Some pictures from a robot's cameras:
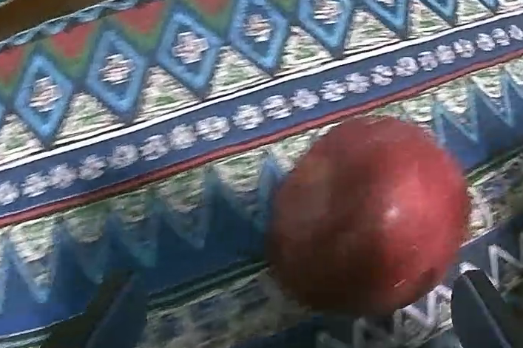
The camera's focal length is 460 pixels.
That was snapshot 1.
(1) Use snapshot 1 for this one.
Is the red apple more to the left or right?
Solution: right
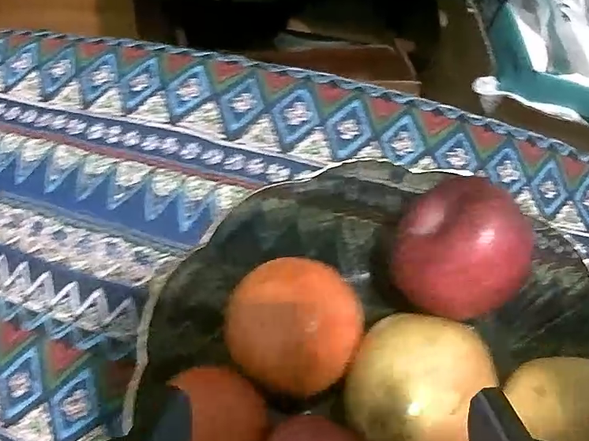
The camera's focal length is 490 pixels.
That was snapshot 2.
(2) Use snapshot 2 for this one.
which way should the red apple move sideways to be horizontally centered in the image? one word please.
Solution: left
